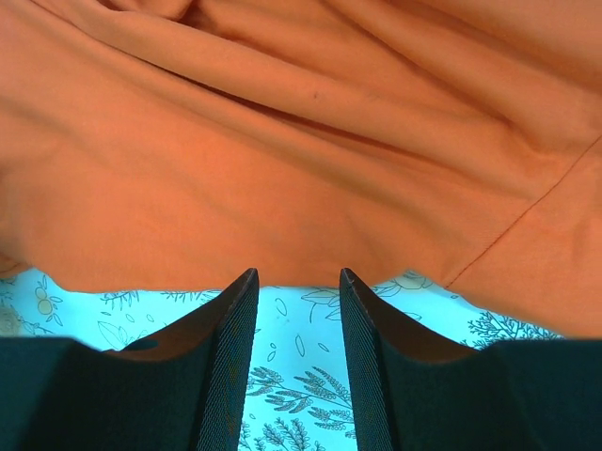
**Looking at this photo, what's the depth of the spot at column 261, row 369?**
0.220 m

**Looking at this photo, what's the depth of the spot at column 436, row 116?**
0.161 m

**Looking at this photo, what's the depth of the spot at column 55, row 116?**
0.233 m

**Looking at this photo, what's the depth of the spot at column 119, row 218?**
0.230 m

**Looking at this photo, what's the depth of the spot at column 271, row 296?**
0.211 m

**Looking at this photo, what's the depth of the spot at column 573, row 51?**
0.138 m

